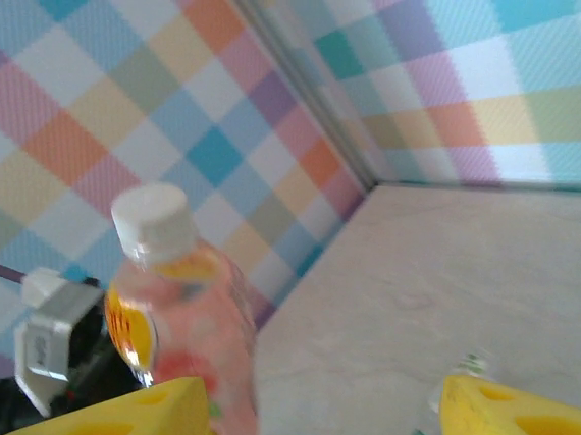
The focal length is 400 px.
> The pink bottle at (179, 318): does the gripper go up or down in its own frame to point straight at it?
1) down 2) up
1
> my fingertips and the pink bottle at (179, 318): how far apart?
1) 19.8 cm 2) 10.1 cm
2
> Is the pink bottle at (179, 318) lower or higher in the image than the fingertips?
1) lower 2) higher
2
